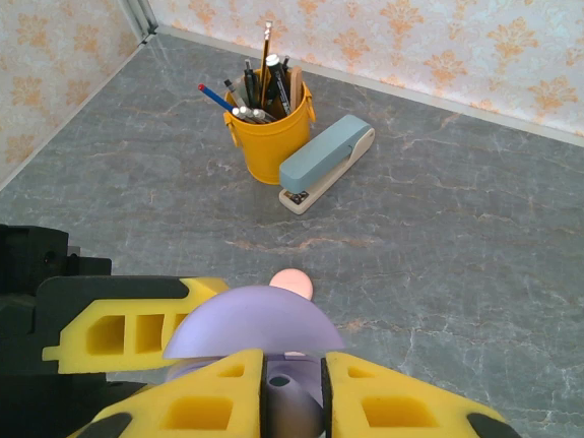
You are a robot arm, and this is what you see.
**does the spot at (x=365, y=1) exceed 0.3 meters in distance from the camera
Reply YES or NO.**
YES.

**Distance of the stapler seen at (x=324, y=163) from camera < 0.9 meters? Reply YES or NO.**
YES.

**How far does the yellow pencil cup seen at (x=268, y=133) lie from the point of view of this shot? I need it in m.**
0.446 meters.

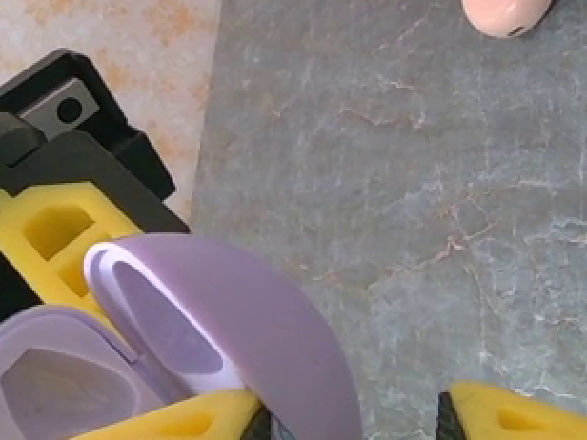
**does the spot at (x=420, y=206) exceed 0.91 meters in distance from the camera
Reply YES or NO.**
NO.

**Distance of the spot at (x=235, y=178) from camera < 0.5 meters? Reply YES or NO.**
NO.

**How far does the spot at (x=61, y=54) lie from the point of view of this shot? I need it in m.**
0.176 meters.

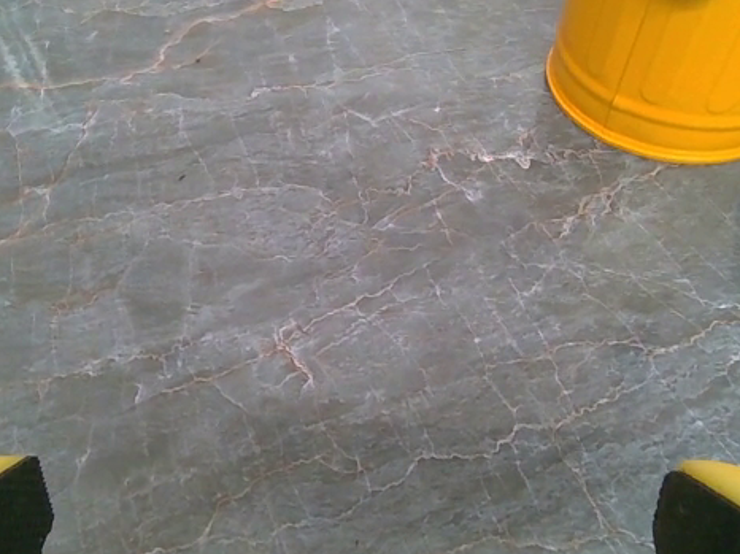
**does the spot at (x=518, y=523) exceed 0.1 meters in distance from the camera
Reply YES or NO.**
YES.

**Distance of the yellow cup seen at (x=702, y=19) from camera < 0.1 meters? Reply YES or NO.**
NO.

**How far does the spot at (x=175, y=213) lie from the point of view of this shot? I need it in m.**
0.216 meters.

